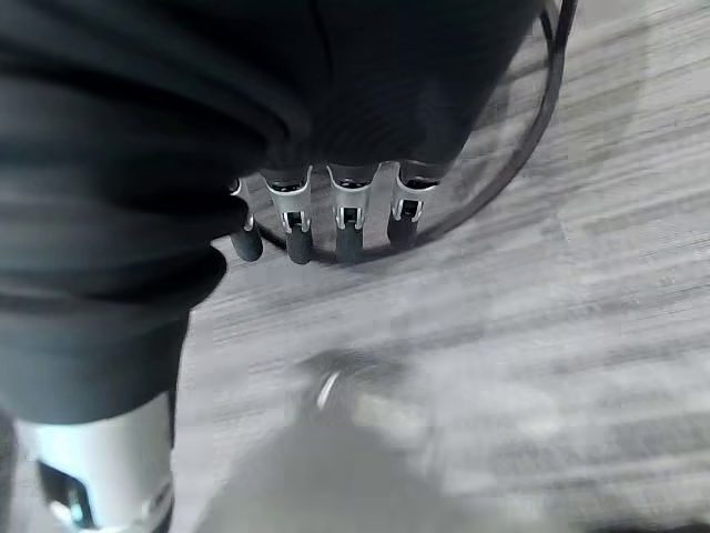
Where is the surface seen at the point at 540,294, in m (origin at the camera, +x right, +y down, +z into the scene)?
(0.268, 0.015, 0.465)

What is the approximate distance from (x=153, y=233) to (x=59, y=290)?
0.023m

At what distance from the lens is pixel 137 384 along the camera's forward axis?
107mm

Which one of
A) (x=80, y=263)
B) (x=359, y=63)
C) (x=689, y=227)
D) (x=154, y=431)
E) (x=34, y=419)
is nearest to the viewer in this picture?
(x=80, y=263)

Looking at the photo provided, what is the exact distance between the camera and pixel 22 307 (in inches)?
3.01

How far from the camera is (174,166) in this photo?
0.079m

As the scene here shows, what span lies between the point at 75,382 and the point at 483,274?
478 millimetres

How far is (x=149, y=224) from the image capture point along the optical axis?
0.263 ft

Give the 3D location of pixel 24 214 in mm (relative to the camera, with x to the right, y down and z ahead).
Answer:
(-65, -14, 72)

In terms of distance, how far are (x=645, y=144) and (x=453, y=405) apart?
0.410 metres

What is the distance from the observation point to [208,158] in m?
0.085

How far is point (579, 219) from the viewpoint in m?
0.454

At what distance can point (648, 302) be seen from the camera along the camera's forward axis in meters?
0.432

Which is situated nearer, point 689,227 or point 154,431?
point 154,431

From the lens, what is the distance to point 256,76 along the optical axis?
0.323ft

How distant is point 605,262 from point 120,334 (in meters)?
0.531

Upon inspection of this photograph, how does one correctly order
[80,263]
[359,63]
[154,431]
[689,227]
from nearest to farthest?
[80,263]
[359,63]
[154,431]
[689,227]

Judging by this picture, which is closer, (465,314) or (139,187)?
(139,187)

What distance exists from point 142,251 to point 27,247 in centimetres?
2.1

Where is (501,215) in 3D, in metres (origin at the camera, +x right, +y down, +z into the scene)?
(0.225, -0.093, 0.482)

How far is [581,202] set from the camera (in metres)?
0.453
